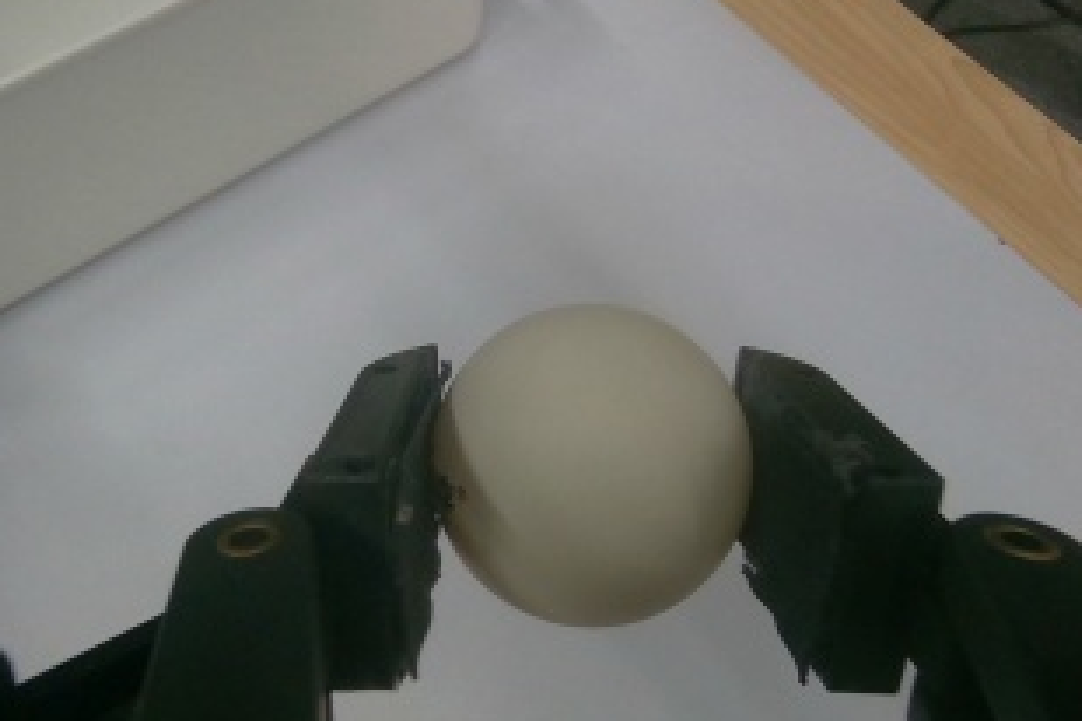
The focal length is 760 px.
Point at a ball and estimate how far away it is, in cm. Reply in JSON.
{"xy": [590, 432], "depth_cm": 8.7}
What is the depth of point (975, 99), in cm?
37.4
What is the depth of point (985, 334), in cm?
30.4
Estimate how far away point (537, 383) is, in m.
0.09
